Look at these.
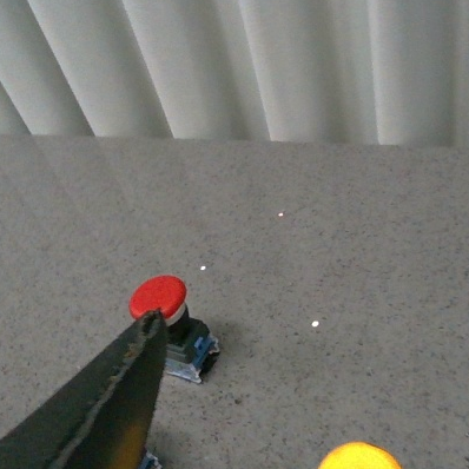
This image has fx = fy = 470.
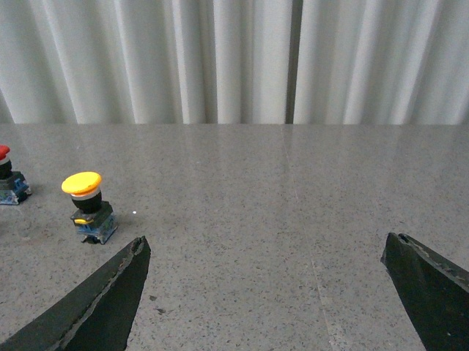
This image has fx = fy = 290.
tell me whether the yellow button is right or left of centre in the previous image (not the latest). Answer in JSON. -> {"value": "right"}
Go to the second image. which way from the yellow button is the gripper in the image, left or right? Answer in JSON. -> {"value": "right"}
